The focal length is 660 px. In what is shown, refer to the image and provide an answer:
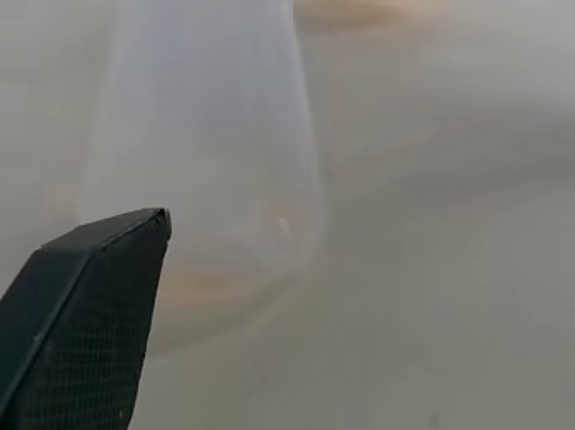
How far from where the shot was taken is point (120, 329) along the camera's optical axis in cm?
8.3

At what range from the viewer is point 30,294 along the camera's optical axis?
0.072 m

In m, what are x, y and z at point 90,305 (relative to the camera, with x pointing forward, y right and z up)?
(0.075, -0.021, -0.010)

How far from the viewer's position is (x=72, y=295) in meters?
0.072

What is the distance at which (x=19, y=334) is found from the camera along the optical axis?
2.62 inches

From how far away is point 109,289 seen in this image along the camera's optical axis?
0.080m

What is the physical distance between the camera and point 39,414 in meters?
0.064

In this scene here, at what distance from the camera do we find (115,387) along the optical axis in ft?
0.265

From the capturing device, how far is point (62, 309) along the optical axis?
6.9 centimetres

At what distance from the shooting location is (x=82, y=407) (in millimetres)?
72
